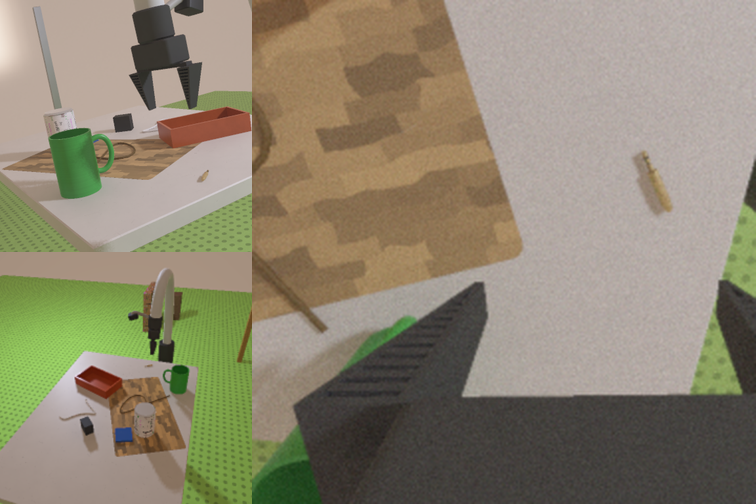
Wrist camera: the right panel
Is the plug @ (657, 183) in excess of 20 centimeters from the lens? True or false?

true

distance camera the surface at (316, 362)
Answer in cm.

I'd say 35.8 centimeters.

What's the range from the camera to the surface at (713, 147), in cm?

Looks like 24.6 centimeters.

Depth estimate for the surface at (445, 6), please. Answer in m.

It's about 0.245 meters away.

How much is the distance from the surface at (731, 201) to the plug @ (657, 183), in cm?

Roughly 5.2 centimeters in a straight line.

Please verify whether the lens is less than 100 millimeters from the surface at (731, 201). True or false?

false

